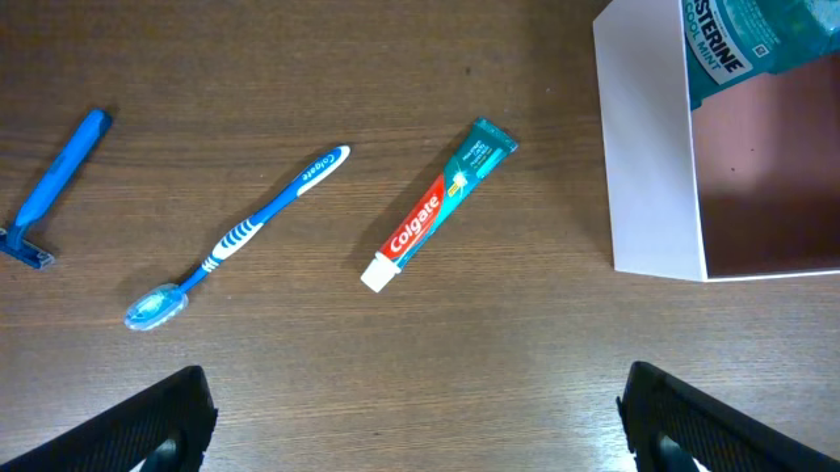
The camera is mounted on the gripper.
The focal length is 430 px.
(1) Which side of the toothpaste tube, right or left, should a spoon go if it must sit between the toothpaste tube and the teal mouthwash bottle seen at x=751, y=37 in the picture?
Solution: right
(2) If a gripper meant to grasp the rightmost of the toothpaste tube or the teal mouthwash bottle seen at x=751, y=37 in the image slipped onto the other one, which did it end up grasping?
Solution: the toothpaste tube
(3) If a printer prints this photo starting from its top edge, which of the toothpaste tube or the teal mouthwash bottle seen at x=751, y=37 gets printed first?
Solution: the teal mouthwash bottle
